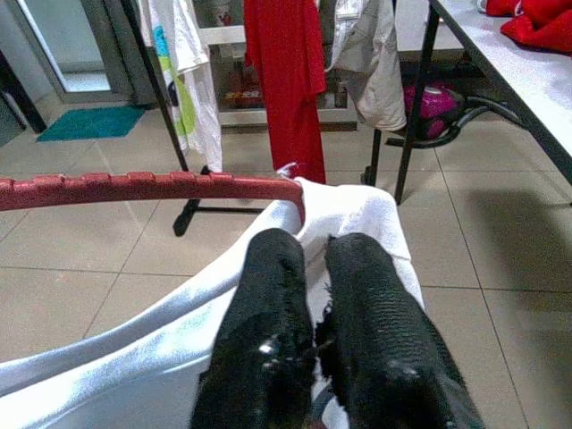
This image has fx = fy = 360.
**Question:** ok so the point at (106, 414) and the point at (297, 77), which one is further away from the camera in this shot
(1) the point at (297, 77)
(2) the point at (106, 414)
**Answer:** 1

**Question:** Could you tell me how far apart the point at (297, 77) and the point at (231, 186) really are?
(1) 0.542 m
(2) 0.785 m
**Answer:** 2

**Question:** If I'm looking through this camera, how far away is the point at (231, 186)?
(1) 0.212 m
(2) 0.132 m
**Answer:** 2

